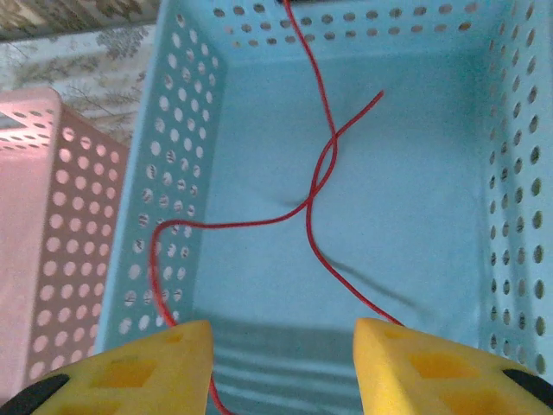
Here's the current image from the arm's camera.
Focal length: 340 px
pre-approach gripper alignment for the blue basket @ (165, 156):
left 7.2 centimeters, up 1.1 centimeters
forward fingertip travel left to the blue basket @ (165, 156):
13.7 centimeters
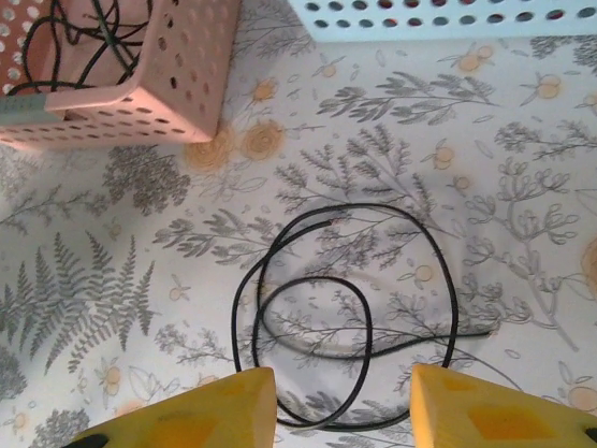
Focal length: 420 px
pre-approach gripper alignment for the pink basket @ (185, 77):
left 9.2 centimeters, up 4.7 centimeters
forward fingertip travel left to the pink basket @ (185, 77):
19.9 centimeters
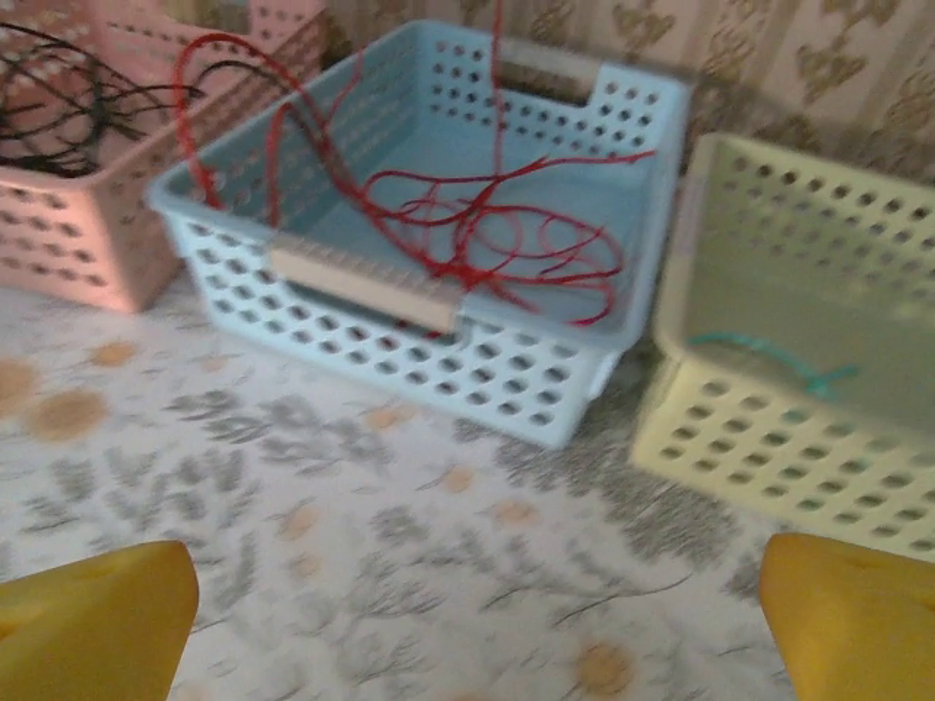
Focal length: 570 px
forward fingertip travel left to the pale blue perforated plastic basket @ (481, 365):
14.3 centimeters
